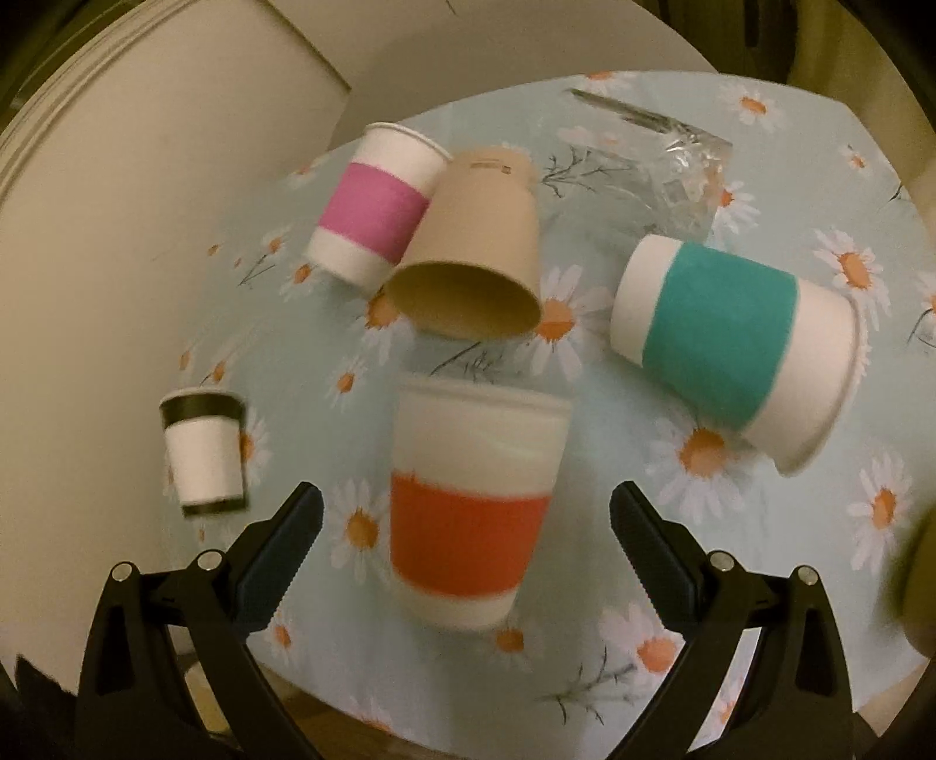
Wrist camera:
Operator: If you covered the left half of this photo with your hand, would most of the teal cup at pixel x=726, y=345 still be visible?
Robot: yes
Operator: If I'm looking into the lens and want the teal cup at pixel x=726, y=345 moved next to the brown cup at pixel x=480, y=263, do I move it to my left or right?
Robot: right
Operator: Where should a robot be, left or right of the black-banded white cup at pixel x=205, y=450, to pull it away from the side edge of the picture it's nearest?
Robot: right
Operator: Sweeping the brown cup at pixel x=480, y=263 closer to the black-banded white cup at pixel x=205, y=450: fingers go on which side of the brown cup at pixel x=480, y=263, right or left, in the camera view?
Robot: right
